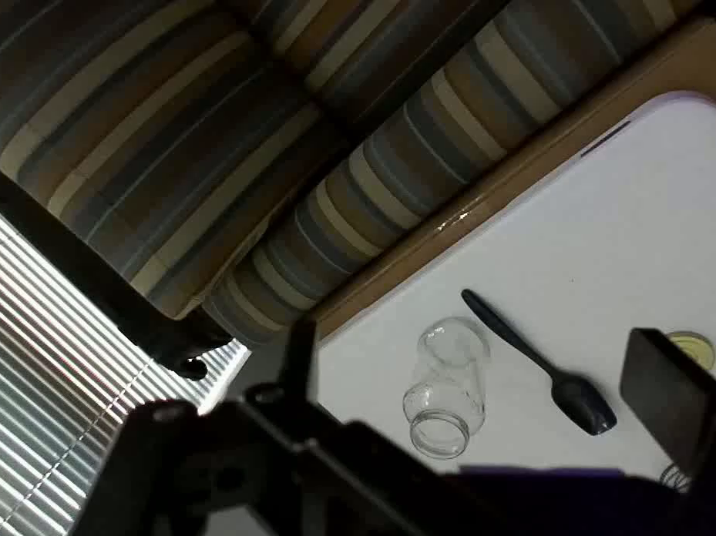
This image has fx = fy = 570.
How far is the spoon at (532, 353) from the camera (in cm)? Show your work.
Actual size ≈ 24.7 cm
Edge pixels: (469, 289), (608, 429)
Size in the image = √((608 - 469)² + (429 - 289)²) = 197 px
Depth = focal length · actual size / size in the image = 570 · 24.7 / 197 = 71.5 cm
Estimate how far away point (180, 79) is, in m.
0.699
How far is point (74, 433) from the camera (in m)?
0.961
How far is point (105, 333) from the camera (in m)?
1.079
